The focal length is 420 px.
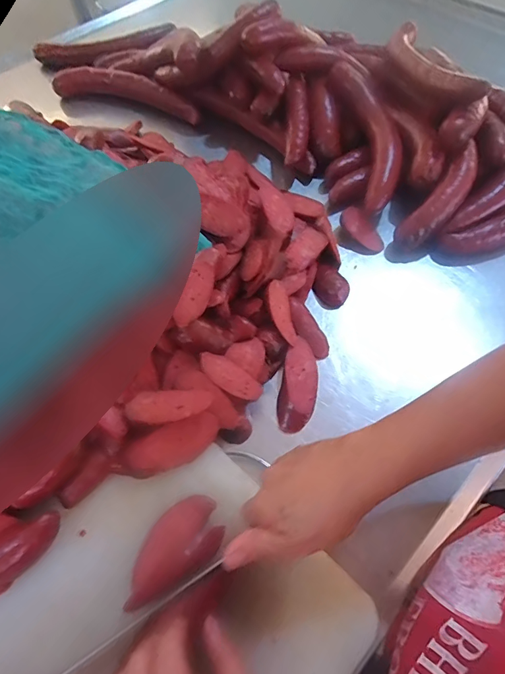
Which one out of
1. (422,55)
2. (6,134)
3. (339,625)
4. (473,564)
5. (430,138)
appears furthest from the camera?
(422,55)

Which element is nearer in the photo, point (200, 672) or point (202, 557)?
point (200, 672)

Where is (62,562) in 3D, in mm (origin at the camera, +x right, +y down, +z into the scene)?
(-160, 190, 353)

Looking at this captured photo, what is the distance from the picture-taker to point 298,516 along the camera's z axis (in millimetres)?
289

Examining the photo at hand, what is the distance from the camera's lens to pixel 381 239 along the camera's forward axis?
1.850 feet

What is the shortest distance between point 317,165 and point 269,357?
353 millimetres

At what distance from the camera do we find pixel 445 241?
0.539m

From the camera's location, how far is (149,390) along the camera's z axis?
41.2 cm

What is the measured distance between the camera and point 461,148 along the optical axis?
545mm

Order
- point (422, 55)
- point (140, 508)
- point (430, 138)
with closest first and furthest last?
point (140, 508)
point (430, 138)
point (422, 55)

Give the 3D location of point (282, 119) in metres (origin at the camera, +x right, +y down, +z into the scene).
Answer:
(0.047, -0.343, 0.657)

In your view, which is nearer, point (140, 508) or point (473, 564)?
point (473, 564)

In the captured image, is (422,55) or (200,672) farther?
(422,55)

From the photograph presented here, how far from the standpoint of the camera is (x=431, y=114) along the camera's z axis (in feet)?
2.057

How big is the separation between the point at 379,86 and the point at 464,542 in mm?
713

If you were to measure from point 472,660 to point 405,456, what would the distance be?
0.113 metres

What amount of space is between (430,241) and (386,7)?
91.7 centimetres

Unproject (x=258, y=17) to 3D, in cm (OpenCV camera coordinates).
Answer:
(0.9, -47.7, 62.3)

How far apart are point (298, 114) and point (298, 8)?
3.513ft

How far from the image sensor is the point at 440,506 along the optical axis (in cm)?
41.2

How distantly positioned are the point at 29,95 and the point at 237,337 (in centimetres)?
75.1

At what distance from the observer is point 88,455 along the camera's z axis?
38.4 centimetres

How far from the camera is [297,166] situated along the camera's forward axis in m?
0.638
